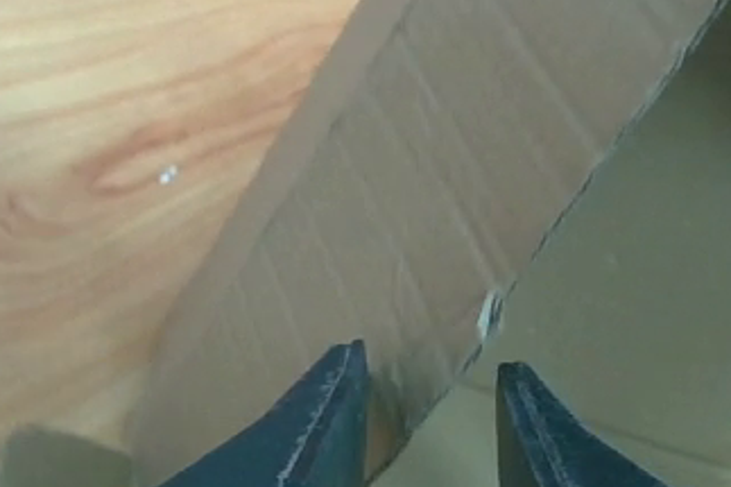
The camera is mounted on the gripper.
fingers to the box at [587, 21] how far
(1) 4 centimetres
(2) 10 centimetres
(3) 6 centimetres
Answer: (3) 6 centimetres
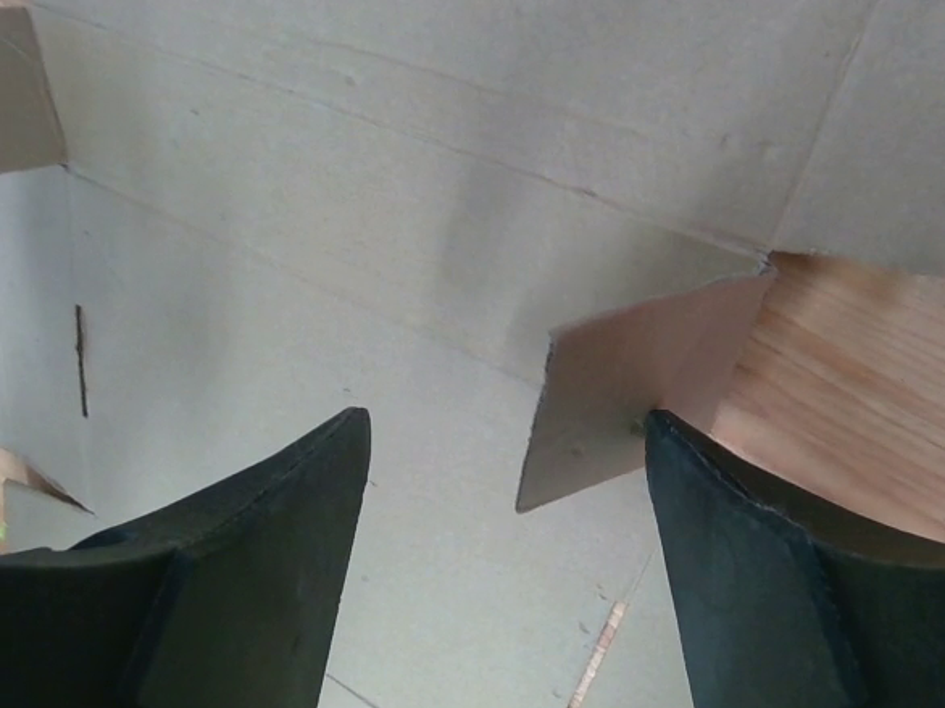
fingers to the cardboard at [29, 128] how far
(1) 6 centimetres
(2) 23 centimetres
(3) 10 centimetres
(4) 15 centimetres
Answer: (2) 23 centimetres
